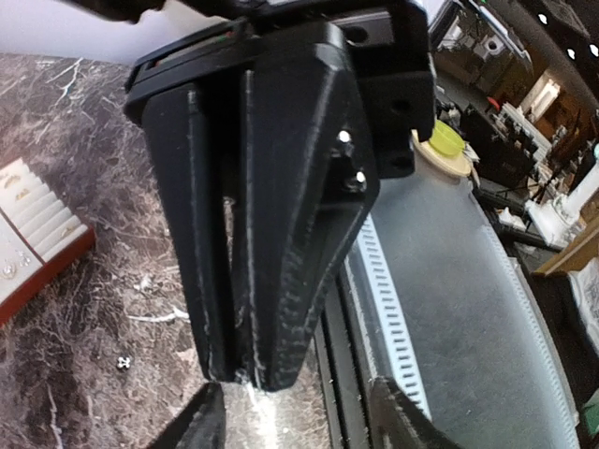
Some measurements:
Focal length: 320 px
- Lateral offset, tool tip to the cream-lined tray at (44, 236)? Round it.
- Left 9 in
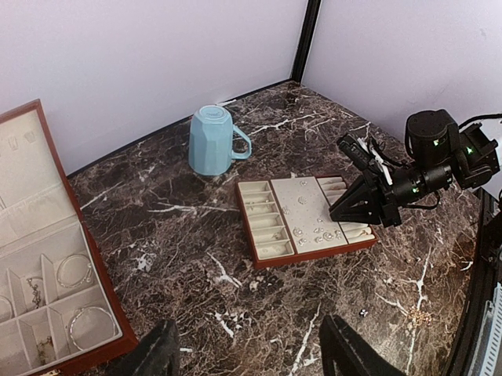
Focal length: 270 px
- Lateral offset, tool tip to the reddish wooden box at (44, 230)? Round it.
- Left 11 in
